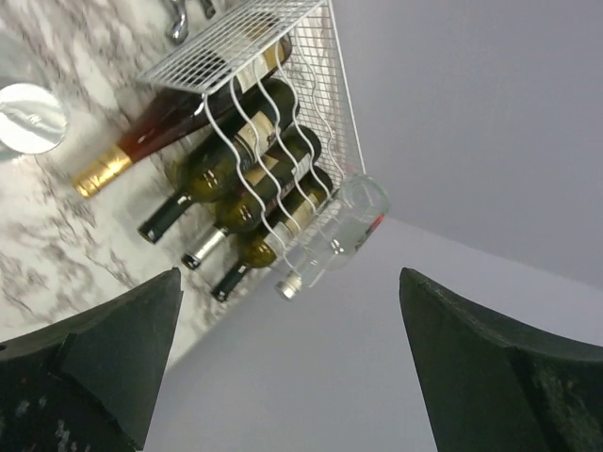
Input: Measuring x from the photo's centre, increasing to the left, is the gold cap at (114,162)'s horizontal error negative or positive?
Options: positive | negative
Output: positive
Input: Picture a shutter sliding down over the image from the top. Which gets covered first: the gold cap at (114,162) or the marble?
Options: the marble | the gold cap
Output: the gold cap
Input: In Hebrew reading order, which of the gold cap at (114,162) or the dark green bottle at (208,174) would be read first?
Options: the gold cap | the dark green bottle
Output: the dark green bottle
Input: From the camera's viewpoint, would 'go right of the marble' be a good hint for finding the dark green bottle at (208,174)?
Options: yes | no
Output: yes
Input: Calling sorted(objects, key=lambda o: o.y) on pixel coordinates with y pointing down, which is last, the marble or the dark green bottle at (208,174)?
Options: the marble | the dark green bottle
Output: the marble
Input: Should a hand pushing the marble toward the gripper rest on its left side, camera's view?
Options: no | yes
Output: yes
